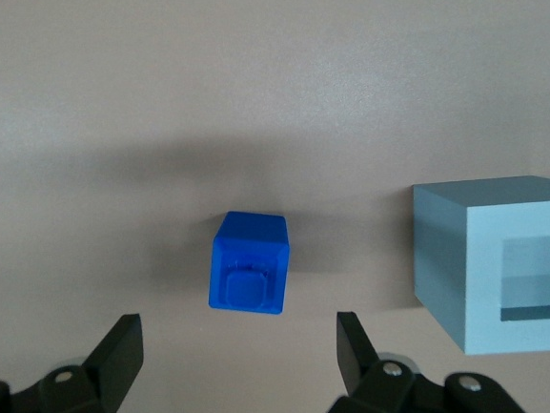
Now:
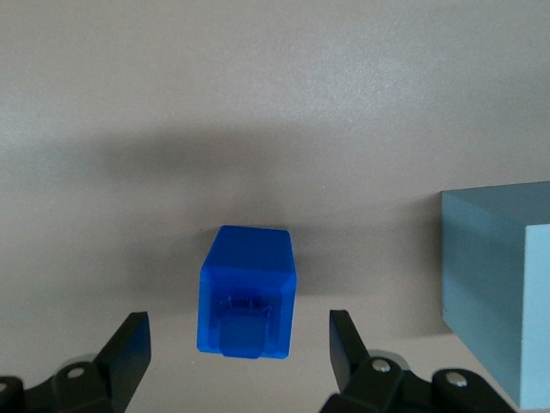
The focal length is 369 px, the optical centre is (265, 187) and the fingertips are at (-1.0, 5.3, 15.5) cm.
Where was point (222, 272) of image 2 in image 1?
[230, 242]
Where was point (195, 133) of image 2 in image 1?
[207, 133]
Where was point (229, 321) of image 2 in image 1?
[235, 279]
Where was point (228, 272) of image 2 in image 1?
[235, 242]
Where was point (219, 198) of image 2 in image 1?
[225, 189]
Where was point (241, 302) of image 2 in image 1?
[245, 266]
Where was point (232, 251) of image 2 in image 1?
[238, 228]
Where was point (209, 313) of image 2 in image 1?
[219, 274]
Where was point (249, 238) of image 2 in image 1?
[251, 221]
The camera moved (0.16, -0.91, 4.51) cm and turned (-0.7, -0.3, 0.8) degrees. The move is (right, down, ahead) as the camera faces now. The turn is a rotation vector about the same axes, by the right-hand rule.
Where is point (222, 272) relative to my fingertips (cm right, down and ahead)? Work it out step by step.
In image 1: (230, 242)
Lens distortion: small
Corrected for the turn = (230, 242) rotated by (0.7, 0.3, -0.8) degrees = (233, 238)
Shift in y = 238 - 272 = -34 px
Pixels from centre = 238 - 187 = 51 px
Depth = (focal length * move down - pixels from centre * move ahead) / shift = (369 * (-0.91) - 51 * 4.51) / (-34) = (-335.79 - 230.01) / (-34) = -565.8 / (-34) = 16.6 cm
Right of the camera = (x - centre x) * depth / focal length = (222 - 265) * 16.6 / 369 = -1.9 cm
Down from the camera = (y - centre y) * depth / focal length = (272 - 187) * 16.6 / 369 = 3.8 cm
From the fingertips = (right, down, depth) - fingertips = (-1.9, 3.8, 16.6) - (-1.0, 5.3, 15.5) = (-0.9, -1.5, 1.1) cm
If I closed now, would that point be between the fingertips? maybe
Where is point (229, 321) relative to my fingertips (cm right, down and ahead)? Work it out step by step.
In image 1: (235, 279)
Lens distortion: small
Corrected for the turn = (235, 279) rotated by (0.7, 0.3, -0.8) degrees = (238, 275)
Shift in y = 275 - 321 = -46 px
Pixels from centre = 275 - 187 = 88 px
Depth = (focal length * move down - pixels from centre * move ahead) / shift = (369 * (-0.91) - 88 * 4.51) / (-46) = (-335.79 - 396.88) / (-46) = -732.67 / (-46) = 15.9 cm
Right of the camera = (x - centre x) * depth / focal length = (229 - 265) * 15.9 / 369 = -1.6 cm
Down from the camera = (y - centre y) * depth / focal length = (321 - 187) * 15.9 / 369 = 5.8 cm
From the fingertips = (right, down, depth) - fingertips = (-1.6, 5.8, 15.9) - (-1.0, 5.3, 15.5) = (-0.6, 0.5, 0.4) cm
If I closed now, would that point be between the fingertips? yes
